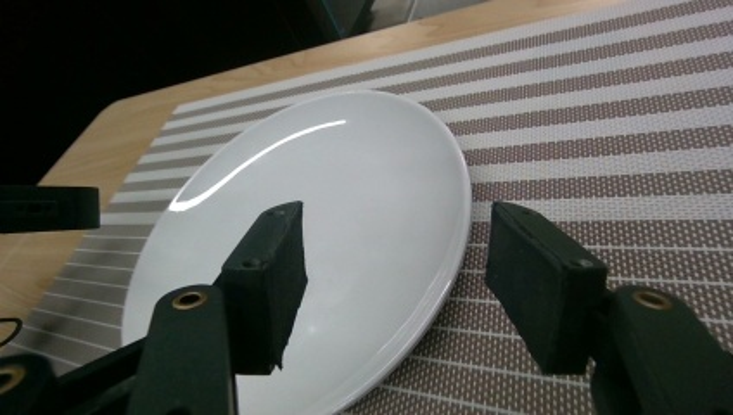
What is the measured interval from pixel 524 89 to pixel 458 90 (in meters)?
0.04

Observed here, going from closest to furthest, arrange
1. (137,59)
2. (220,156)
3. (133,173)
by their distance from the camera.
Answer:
(220,156) → (133,173) → (137,59)

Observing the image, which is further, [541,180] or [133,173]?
[133,173]

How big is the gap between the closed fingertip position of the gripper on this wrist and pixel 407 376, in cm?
6.9

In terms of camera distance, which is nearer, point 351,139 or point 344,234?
point 344,234

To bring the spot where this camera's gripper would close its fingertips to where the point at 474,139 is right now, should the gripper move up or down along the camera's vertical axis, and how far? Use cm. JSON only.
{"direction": "up", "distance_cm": 4.3}

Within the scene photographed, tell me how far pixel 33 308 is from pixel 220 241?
0.18 meters

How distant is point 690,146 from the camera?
0.15 meters

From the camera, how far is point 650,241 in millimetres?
138

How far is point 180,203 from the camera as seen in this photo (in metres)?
0.25

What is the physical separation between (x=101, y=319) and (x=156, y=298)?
67 millimetres

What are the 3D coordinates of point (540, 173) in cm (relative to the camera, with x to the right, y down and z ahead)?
(8.1, -1.5, 17.4)

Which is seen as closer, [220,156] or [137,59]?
[220,156]

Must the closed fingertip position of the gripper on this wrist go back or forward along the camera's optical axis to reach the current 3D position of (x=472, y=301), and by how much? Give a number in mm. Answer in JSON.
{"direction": "forward", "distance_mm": 40}

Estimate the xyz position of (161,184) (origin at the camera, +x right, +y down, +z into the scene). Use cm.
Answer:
(-17.3, -1.9, 31.6)

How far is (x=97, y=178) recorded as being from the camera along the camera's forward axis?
37.9 cm

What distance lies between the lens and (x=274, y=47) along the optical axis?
1.33 m

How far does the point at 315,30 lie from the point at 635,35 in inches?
54.26

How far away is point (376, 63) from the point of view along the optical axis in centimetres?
28.7

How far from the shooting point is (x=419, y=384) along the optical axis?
0.468ft

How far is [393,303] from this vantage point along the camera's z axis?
6.24 inches

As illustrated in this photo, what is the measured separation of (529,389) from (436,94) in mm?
173

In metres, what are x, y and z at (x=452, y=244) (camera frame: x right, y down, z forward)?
(0.035, 0.015, 0.154)

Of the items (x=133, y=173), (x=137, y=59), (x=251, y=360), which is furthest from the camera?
(x=137, y=59)

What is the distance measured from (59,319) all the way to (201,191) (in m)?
0.14

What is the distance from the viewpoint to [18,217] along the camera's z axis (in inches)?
7.12

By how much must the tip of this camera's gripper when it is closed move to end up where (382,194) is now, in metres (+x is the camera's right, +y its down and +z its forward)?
(0.000, -0.013, 0.091)
